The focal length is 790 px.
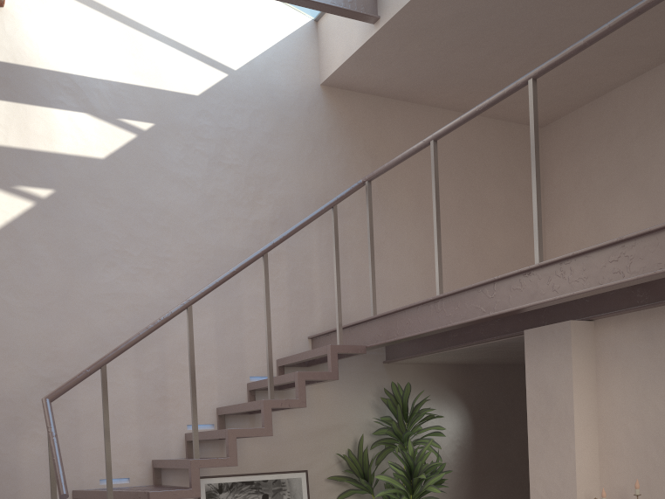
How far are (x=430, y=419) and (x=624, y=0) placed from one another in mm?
3341

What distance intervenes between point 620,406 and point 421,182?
3.27 m

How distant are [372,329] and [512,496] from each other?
102 inches

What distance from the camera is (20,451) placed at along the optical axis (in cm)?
518

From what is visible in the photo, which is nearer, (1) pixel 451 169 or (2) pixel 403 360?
(2) pixel 403 360

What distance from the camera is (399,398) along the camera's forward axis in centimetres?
624

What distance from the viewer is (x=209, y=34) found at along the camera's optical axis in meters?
6.58

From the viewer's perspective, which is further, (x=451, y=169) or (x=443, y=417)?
(x=451, y=169)

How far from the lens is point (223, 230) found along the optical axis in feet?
20.5

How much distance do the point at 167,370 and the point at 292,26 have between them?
116 inches

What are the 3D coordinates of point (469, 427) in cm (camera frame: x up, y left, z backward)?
(-155, -122, -691)

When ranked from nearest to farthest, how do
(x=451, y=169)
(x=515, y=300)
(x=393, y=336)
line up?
(x=515, y=300) → (x=393, y=336) → (x=451, y=169)

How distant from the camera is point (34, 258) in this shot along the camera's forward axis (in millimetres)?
5559

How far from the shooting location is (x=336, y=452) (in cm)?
625

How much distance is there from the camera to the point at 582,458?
14.5ft

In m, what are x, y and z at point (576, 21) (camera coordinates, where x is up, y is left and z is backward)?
(1.54, -1.72, -6.17)

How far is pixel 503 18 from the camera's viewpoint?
6093 millimetres

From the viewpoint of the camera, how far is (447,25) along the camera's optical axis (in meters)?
6.15

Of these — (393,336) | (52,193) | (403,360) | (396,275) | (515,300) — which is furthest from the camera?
(396,275)

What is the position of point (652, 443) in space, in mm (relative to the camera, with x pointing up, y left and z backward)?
(-1024, -1744, -4177)

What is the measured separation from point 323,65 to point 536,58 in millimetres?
1657

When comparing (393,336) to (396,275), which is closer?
(393,336)

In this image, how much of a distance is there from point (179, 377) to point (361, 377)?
5.08 feet
